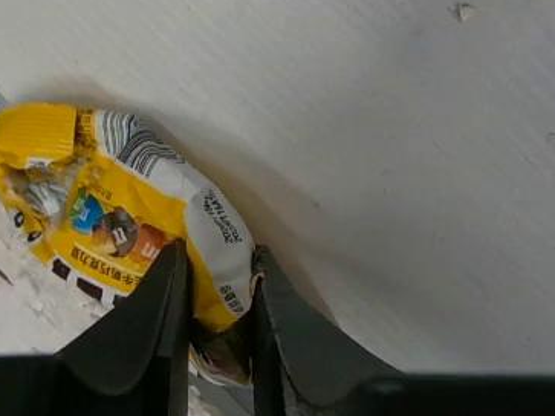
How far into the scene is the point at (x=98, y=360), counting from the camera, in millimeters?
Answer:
around 77 millimeters
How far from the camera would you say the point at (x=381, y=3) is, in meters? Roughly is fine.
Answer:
around 0.13 meters
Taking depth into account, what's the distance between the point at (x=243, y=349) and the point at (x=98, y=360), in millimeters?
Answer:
around 63 millimeters
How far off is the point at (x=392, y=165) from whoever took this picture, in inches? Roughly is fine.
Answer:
around 6 inches
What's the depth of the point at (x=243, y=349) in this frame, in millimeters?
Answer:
around 137 millimeters
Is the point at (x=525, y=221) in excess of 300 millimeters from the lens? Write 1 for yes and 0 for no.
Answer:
0
